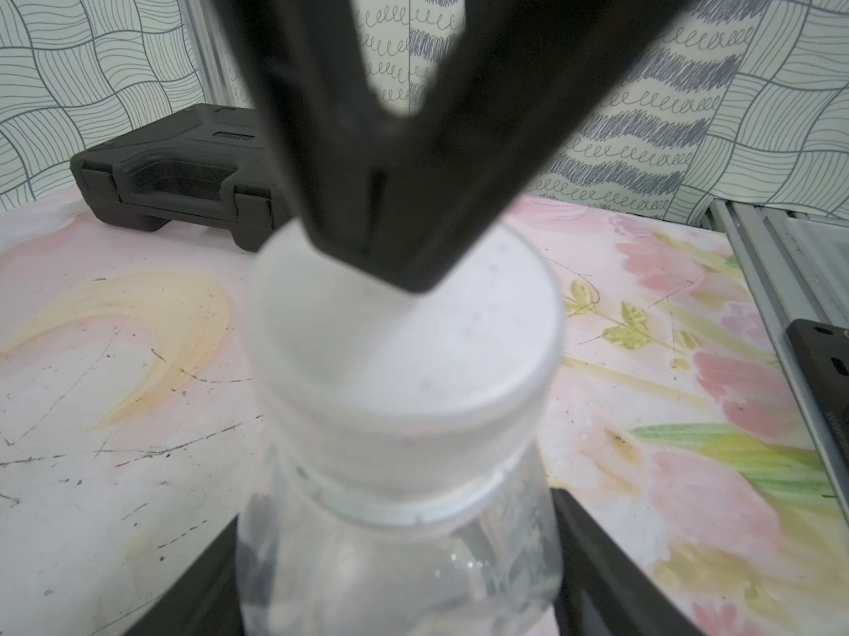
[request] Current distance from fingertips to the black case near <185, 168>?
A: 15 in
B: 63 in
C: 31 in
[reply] A
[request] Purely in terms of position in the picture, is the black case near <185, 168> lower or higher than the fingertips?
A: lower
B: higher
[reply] B
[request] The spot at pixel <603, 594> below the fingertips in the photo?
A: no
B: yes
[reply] B
